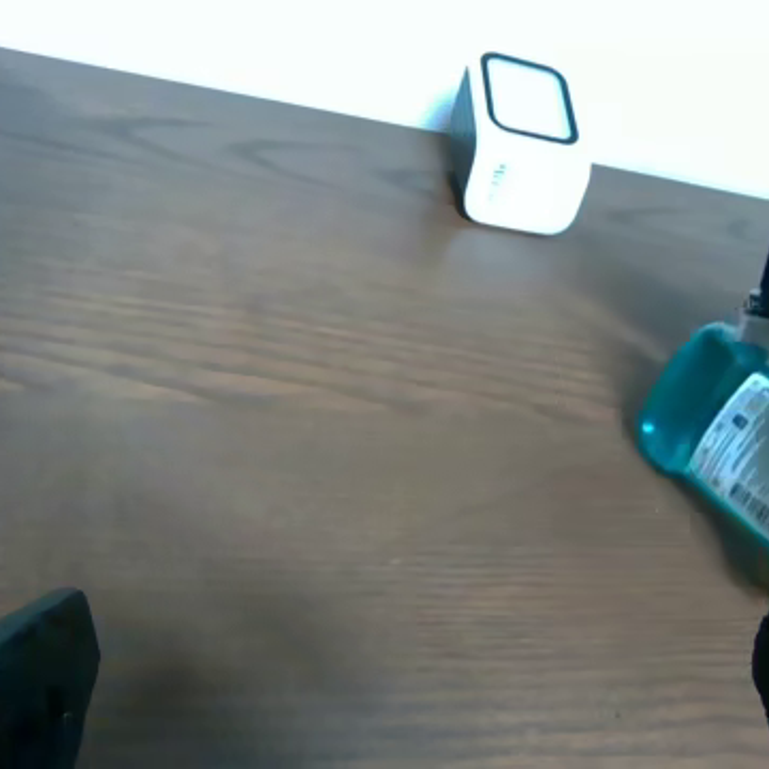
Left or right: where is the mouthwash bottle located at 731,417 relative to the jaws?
right
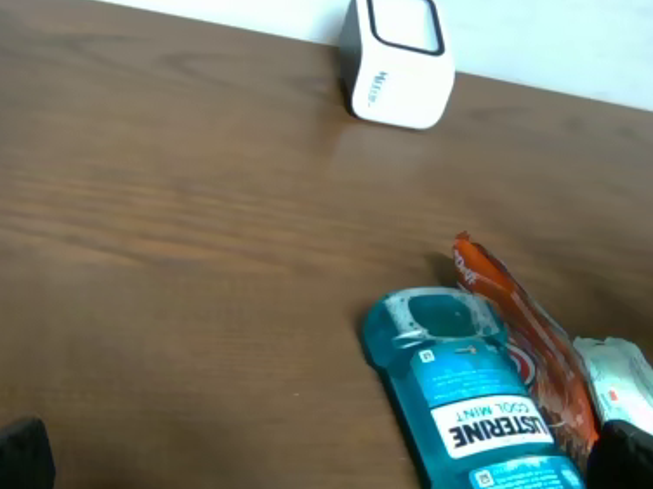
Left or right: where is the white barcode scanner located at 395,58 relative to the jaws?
right
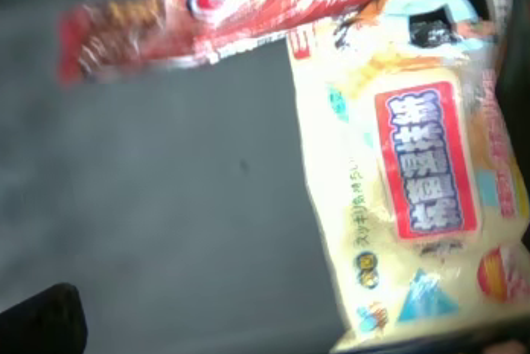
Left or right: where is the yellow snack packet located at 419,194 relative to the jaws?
right
